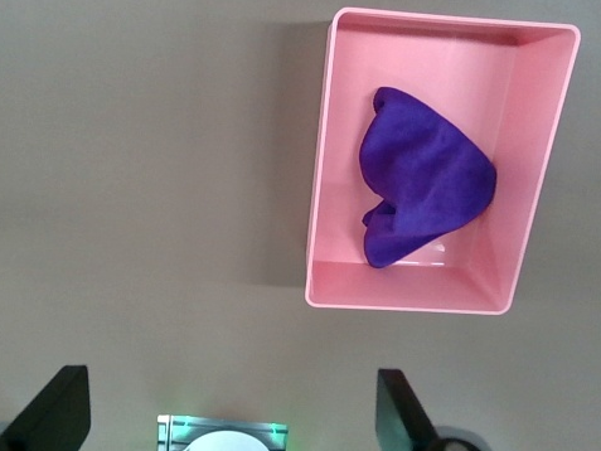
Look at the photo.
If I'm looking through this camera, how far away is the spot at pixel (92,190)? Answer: About 59.4 cm from the camera.
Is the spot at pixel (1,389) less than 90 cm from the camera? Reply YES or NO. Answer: YES
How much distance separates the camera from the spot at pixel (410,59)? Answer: 56.4 cm from the camera.
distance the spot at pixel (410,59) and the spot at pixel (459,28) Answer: I get 6.1 cm.
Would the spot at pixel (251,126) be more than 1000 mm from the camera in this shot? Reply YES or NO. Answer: NO
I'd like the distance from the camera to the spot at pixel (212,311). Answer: 67.3 cm, roughly.
